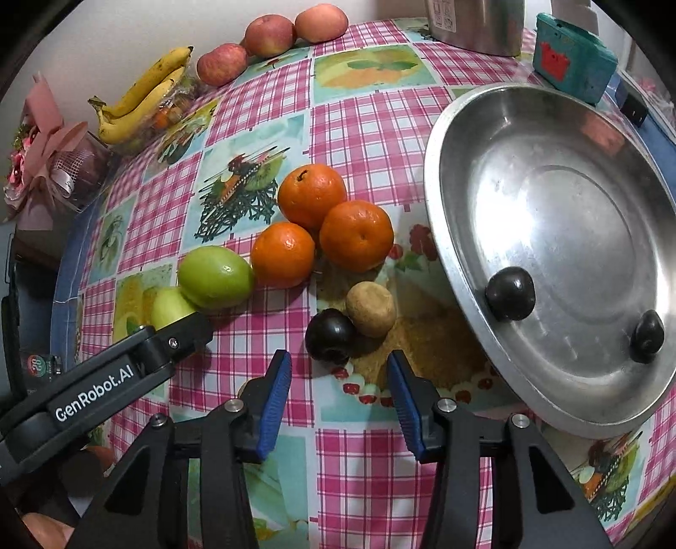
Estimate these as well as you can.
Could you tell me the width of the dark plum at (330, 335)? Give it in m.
0.026 meters, roughly.

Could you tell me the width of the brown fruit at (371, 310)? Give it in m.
0.022 meters, roughly.

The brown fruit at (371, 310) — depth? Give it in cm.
11.6 centimeters or so.

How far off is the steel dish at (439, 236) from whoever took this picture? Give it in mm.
Roughly 104 millimeters.

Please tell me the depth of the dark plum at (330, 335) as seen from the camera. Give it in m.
0.119 meters, roughly.

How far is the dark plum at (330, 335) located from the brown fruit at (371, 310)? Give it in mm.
Roughly 22 millimeters.

